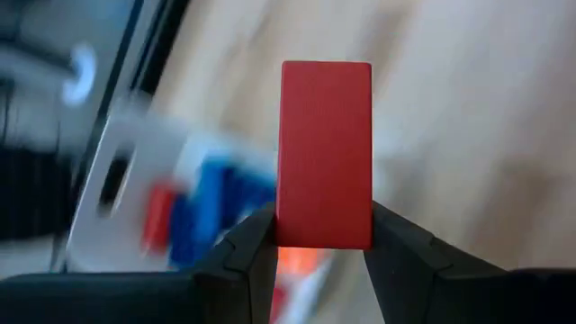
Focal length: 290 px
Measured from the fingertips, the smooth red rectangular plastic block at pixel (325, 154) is 3 centimeters away.
